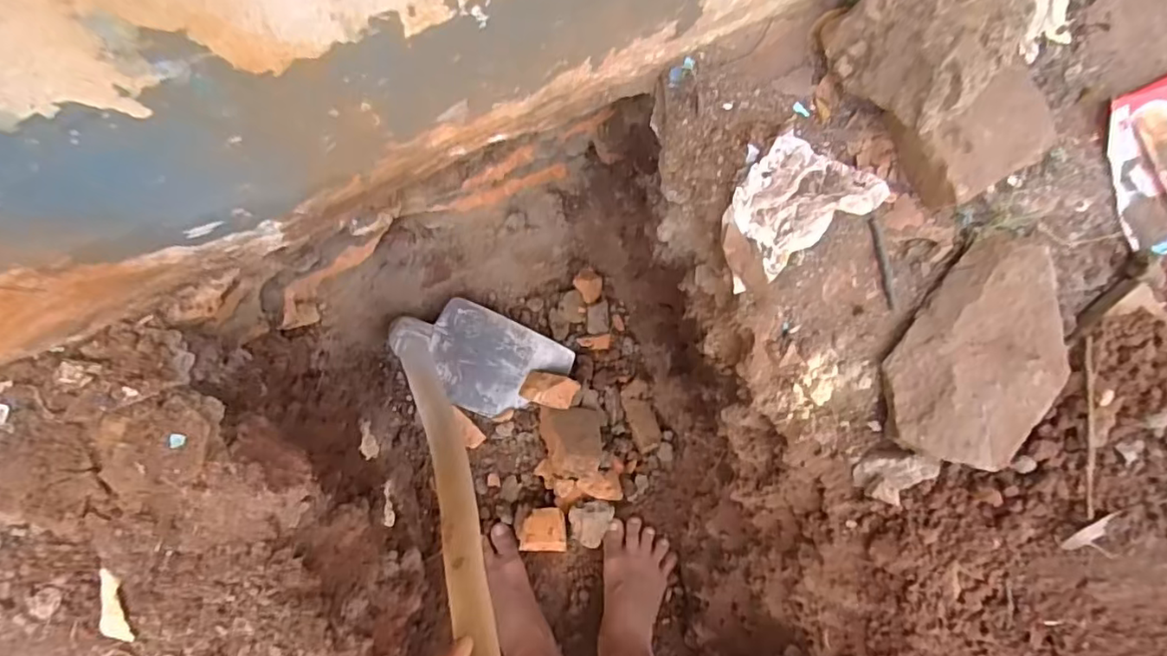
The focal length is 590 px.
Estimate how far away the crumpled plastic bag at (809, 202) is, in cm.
56.0
